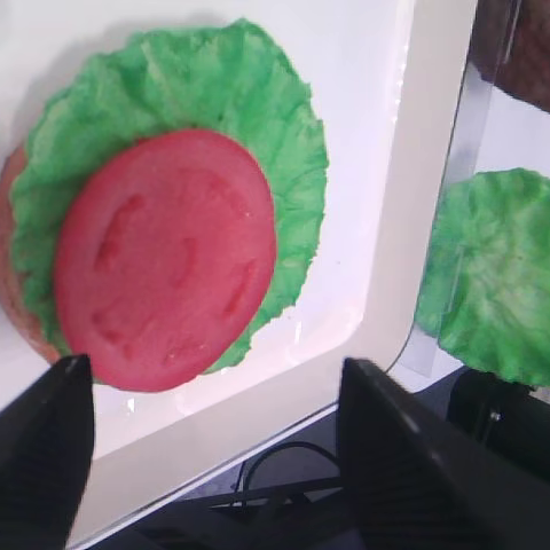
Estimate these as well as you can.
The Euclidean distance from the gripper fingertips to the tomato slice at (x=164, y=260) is 5 cm.
